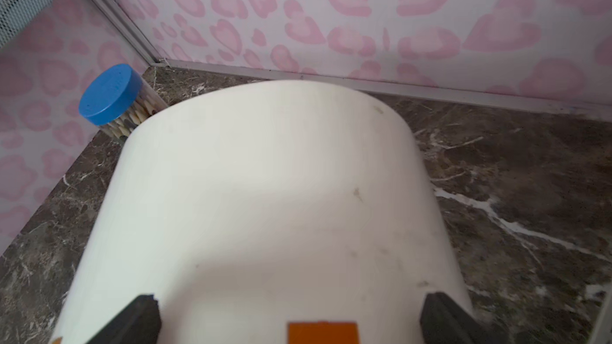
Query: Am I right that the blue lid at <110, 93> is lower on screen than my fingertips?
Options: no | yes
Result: no
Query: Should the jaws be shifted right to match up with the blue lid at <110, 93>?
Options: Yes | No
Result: No
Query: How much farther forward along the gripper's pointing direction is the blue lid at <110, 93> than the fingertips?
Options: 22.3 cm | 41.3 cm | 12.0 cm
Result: 22.3 cm
